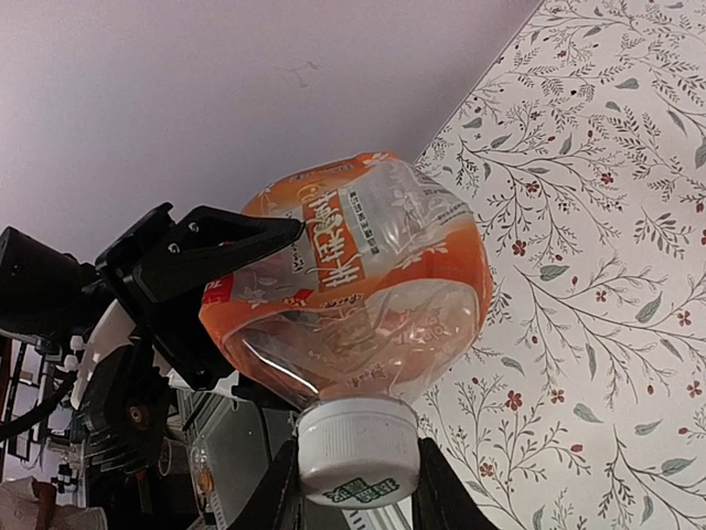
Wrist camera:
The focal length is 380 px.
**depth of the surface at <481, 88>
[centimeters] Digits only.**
49.9

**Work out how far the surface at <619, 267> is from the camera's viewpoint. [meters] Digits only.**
0.297

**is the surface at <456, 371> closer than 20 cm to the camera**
No.

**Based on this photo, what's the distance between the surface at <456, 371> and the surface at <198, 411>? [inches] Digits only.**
27.5

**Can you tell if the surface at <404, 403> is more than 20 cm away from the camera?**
No.

